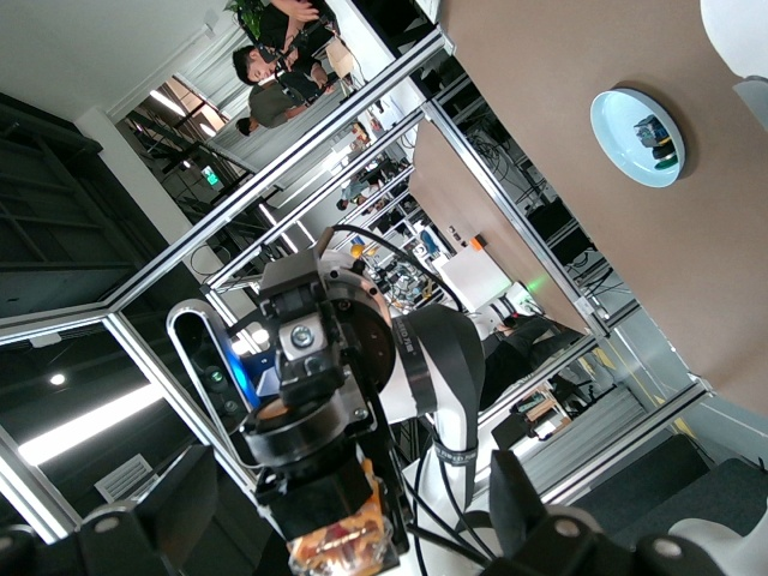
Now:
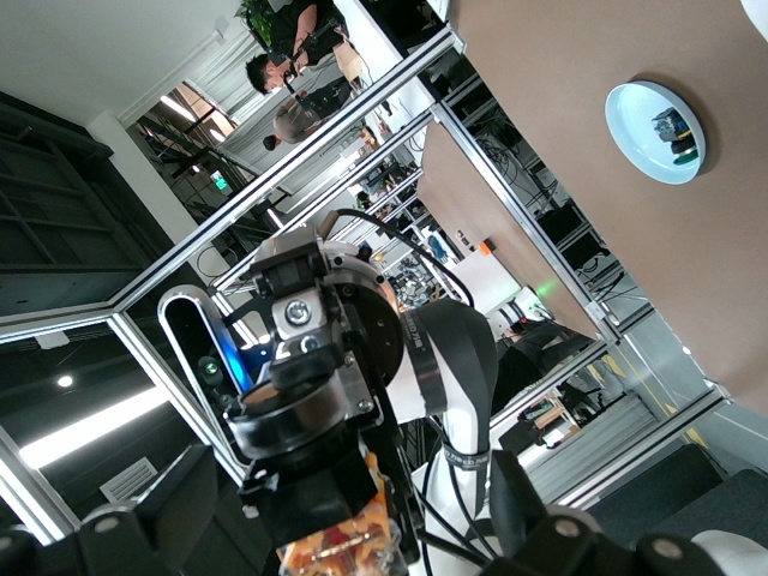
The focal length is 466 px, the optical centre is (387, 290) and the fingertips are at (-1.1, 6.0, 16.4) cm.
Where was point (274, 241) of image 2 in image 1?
[278, 266]
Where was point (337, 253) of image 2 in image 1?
[333, 266]
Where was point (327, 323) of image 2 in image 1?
[327, 345]
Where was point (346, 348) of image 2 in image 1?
[343, 363]
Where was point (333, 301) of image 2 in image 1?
[332, 323]
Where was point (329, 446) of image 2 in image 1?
[330, 454]
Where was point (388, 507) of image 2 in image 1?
[381, 505]
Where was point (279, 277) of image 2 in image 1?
[284, 303]
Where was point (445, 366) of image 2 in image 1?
[435, 369]
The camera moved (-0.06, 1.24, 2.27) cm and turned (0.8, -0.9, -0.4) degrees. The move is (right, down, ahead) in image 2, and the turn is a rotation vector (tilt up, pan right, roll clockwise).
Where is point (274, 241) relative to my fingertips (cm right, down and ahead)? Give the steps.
Match in image 1: (278, 266)
Lens distortion: small
Corrected for the turn = (278, 266) rotated by (-0.8, 0.9, 0.4) degrees = (286, 272)
Shift in y = 272 - 241 = 31 px
Pixels from centre = 272 - 290 = -18 px
Depth = (focal length * move down - pixels from centre * move ahead) / shift = (466 * 1.24 - (-18) * 2.27) / 31 = (577.84 - (-40.86)) / 31 = 618.7 / 31 = 20.0 cm
Right of the camera = (x - centre x) * depth / focal length = (274 - 387) * 20.0 / 466 = -4.8 cm
Down from the camera = (y - centre y) * depth / focal length = (241 - 290) * 20.0 / 466 = -2.1 cm
From the fingertips = (right, down, depth) - fingertips = (-4.8, -2.1, 20.0) - (-1.1, 6.0, 16.4) = (-3.7, -8.1, 3.6) cm
Between the fingers? no
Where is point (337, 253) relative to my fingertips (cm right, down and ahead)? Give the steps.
Match in image 1: (333, 266)
Lens distortion: small
Corrected for the turn = (333, 266) rotated by (-0.8, 0.9, 0.4) degrees = (341, 272)
Shift in y = 272 - 253 = 19 px
Pixels from centre = 272 - 290 = -18 px
Depth = (focal length * move down - pixels from centre * move ahead) / shift = (466 * 1.24 - (-18) * 2.27) / 19 = (577.84 - (-40.86)) / 19 = 618.7 / 19 = 32.6 cm
Right of the camera = (x - centre x) * depth / focal length = (337 - 387) * 32.6 / 466 = -3.5 cm
Down from the camera = (y - centre y) * depth / focal length = (253 - 290) * 32.6 / 466 = -2.6 cm
From the fingertips = (right, down, depth) - fingertips = (-3.5, -2.6, 32.6) - (-1.1, 6.0, 16.4) = (-2.4, -8.6, 16.2) cm
Between the fingers? no
